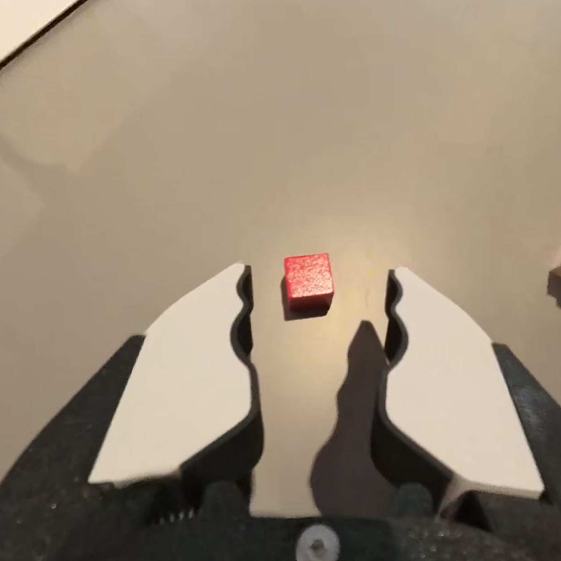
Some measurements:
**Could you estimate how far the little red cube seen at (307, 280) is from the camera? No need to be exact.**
approximately 16 cm

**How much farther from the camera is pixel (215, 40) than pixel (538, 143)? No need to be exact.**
approximately 4 cm

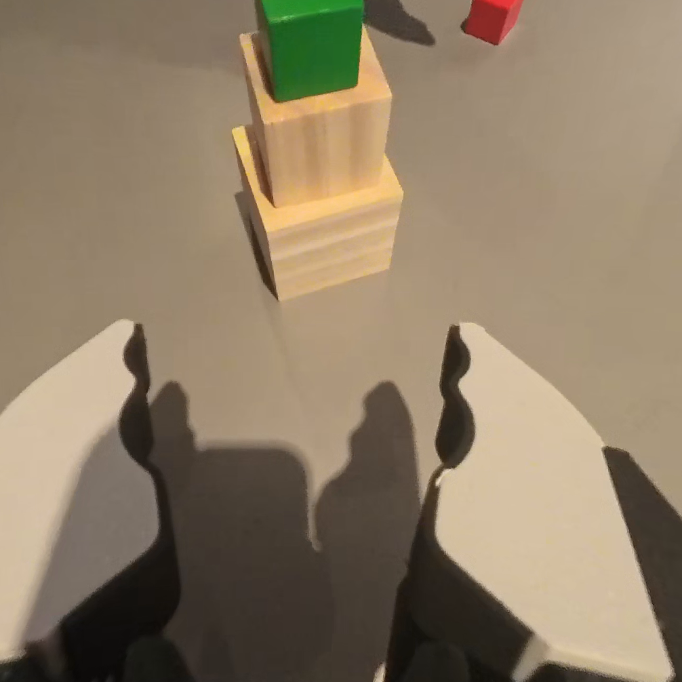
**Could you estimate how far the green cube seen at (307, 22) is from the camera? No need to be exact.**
approximately 14 cm

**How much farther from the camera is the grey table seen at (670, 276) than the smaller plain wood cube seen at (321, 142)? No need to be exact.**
approximately 7 cm

